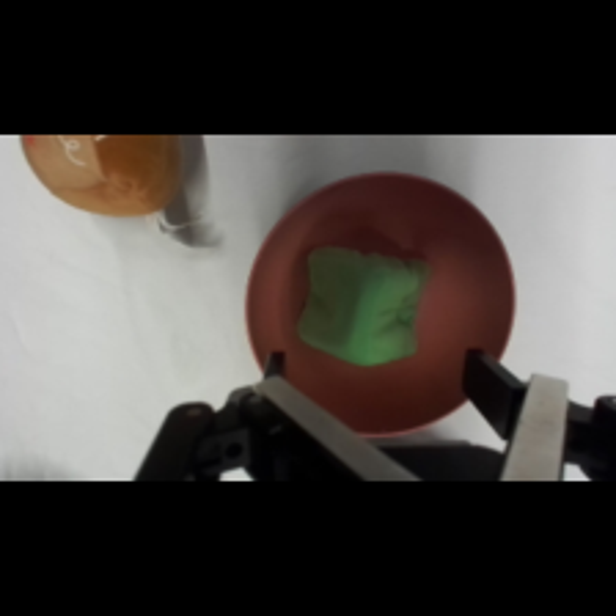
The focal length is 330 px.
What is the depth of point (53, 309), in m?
0.28
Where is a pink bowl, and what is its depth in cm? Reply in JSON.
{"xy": [474, 262], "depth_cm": 22.5}
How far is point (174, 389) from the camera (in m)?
0.29
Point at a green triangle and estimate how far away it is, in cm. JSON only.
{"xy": [361, 309], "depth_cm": 21.8}
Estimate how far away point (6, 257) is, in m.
0.27
